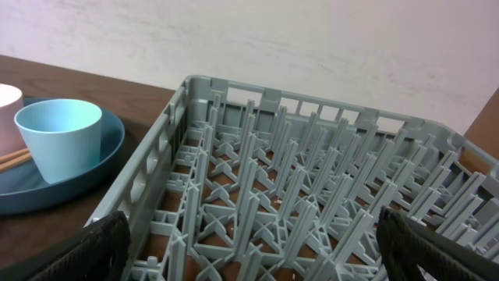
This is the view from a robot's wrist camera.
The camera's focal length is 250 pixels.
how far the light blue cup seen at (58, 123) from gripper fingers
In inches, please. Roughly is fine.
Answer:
12 inches.
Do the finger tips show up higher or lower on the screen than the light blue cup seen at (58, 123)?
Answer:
Lower.
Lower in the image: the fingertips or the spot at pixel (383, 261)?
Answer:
The spot at pixel (383, 261).
